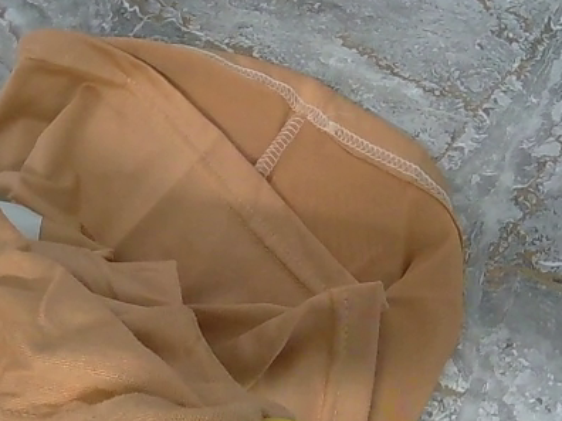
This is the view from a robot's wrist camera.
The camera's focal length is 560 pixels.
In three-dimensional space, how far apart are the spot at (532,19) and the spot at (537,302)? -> Approximately 5.1 in
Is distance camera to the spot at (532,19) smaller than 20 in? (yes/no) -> Yes
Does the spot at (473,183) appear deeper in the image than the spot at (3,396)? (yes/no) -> Yes
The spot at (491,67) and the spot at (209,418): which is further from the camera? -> The spot at (491,67)
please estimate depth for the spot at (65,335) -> Approximately 5.3 in
